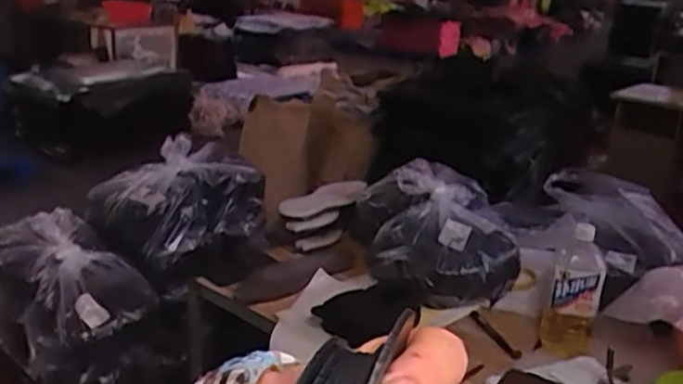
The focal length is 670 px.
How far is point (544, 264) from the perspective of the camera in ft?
4.891

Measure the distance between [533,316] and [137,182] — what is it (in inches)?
35.34

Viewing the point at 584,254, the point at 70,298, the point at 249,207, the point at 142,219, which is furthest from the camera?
the point at 249,207

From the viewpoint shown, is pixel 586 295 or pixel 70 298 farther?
pixel 70 298

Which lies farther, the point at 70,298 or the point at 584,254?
the point at 70,298

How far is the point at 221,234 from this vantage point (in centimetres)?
162.8

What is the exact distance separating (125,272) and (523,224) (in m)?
0.873

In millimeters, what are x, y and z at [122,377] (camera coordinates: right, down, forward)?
(-461, 390, 1402)

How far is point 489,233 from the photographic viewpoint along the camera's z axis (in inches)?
52.32

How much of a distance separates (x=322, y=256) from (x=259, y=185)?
1.205 feet

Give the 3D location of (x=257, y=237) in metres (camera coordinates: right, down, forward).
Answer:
(-0.221, 0.121, 1.752)

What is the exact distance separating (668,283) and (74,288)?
3.621 ft

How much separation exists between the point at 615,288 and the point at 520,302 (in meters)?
0.181

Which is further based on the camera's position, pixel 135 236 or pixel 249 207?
pixel 249 207

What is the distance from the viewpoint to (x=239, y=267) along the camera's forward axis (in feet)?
4.975

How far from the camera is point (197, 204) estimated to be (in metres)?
1.562

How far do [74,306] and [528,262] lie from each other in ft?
3.246

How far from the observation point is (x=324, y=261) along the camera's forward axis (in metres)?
1.371

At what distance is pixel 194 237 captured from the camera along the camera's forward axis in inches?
62.24

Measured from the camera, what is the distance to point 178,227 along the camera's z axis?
60.67 inches

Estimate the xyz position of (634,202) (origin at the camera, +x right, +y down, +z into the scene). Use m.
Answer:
(0.600, 0.022, 1.363)

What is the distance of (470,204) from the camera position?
1.403 metres

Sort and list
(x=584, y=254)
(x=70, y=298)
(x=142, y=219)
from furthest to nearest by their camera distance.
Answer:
(x=142, y=219)
(x=70, y=298)
(x=584, y=254)
